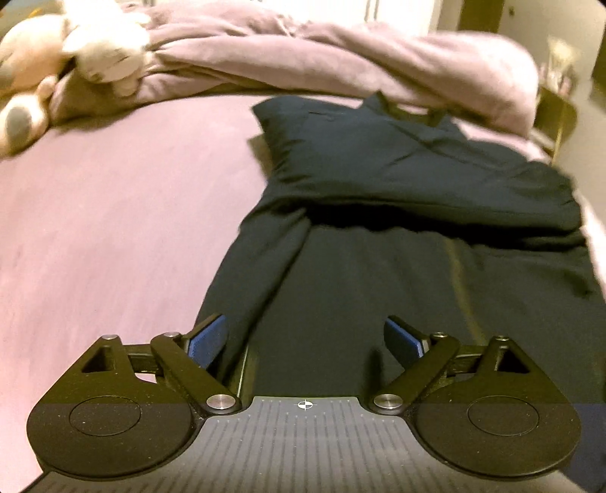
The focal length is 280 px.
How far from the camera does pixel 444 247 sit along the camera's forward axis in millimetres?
249

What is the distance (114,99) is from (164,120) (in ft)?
0.630

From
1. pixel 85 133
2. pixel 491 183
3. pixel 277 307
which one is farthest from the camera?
pixel 85 133

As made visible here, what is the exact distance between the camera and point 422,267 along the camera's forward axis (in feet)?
0.770

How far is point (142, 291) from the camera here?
0.199 m

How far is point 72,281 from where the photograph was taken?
0.195 metres

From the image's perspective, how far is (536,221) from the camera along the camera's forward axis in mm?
247

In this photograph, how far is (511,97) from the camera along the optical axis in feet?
1.542

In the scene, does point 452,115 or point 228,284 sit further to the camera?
point 452,115

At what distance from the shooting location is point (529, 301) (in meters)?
0.206

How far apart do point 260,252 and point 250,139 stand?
0.230m

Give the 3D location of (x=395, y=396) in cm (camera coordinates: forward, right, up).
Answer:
(6.3, 2.3, -3.7)

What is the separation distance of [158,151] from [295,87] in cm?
32.7

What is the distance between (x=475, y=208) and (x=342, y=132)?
158mm

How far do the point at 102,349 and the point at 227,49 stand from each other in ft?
1.956

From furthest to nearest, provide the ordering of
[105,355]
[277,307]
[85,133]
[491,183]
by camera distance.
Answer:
[85,133] → [491,183] → [277,307] → [105,355]

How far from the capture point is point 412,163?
0.274 metres

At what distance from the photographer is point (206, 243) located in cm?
24.1

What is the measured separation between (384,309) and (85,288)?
0.834 feet

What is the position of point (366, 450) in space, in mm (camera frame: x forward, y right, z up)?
(46, 12, -40)

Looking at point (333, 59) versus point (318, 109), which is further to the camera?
point (333, 59)

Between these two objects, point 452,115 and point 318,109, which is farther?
point 452,115

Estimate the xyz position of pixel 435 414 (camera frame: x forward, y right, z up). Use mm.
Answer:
(53, 30, -38)
